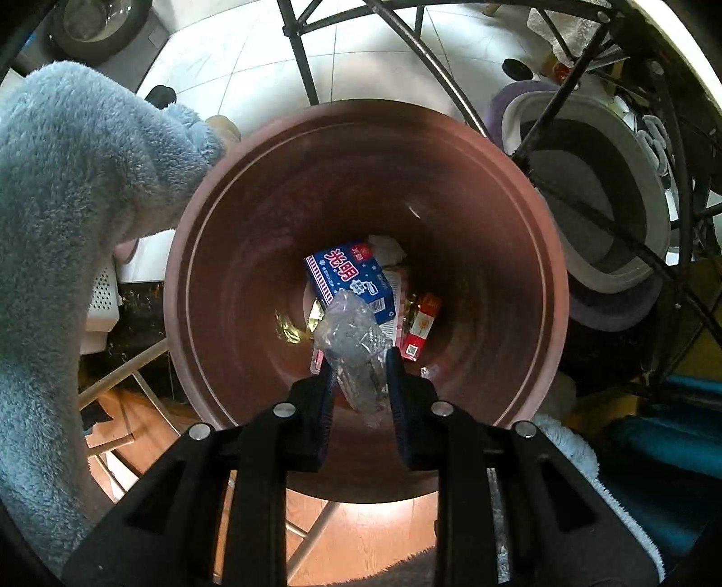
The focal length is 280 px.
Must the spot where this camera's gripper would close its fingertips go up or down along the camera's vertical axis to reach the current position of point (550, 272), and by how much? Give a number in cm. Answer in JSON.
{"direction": "up", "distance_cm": 4.8}

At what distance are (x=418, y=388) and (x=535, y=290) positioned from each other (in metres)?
0.12

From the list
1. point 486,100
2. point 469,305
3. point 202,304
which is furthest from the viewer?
point 486,100

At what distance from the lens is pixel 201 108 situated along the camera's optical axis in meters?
0.54

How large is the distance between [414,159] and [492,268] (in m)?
0.11

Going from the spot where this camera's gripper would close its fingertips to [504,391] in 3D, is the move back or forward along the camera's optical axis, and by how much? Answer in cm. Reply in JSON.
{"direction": "forward", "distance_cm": 3.9}

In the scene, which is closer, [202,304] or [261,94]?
[202,304]

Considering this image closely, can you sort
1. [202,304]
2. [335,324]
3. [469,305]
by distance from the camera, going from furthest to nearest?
1. [469,305]
2. [202,304]
3. [335,324]

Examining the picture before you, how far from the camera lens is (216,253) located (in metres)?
0.19

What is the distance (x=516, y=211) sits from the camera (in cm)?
15.7

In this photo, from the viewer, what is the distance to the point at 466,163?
0.16 meters

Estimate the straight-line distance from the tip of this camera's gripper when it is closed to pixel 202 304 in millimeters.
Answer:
132

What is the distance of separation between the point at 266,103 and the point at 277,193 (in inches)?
20.34

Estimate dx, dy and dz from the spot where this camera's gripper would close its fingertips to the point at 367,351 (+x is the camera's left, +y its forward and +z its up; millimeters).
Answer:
(-1, -18, 11)

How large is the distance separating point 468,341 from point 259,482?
0.869 ft

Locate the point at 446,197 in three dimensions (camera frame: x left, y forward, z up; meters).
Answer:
(-0.069, 0.210, 0.074)

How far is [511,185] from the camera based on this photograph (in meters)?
0.15

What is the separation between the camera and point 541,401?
139mm

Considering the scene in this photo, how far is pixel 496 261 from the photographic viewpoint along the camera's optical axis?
205mm

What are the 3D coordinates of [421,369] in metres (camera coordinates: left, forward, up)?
(-0.078, 0.346, -0.103)

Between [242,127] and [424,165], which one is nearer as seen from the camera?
[424,165]

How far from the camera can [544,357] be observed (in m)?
0.14

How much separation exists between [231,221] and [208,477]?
181mm

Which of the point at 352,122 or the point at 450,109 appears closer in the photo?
the point at 352,122

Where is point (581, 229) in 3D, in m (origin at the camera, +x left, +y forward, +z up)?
(-0.276, 0.261, 0.076)

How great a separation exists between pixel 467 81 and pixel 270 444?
0.77m

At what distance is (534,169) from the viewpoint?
258 mm
